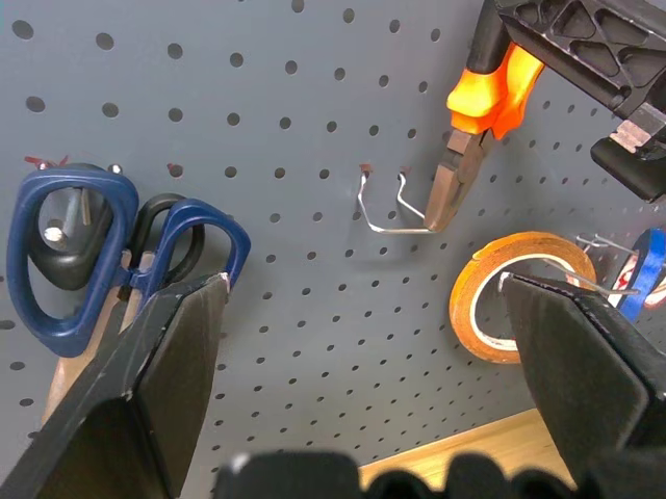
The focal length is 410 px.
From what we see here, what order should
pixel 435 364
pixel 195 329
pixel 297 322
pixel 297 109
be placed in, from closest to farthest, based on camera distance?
pixel 195 329 → pixel 297 109 → pixel 297 322 → pixel 435 364

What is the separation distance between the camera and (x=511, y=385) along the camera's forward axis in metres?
0.416

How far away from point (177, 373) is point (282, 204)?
148 mm

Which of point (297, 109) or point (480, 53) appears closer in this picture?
point (480, 53)

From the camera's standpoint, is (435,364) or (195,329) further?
(435,364)

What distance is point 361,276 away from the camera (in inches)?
10.28

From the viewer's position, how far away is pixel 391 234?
0.256m

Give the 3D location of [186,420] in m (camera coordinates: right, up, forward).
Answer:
(-0.027, -0.032, 0.077)

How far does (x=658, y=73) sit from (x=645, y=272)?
0.865ft

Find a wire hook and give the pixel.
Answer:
(393, 230)

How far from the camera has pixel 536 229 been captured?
31.2cm

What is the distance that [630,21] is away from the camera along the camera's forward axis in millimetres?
111

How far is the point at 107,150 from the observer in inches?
6.63

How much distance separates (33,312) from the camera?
0.158 m

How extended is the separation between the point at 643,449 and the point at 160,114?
0.183m

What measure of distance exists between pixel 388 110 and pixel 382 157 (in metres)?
0.025

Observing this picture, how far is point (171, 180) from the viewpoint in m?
0.185

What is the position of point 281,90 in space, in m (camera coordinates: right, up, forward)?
(-0.022, 0.074, 0.187)
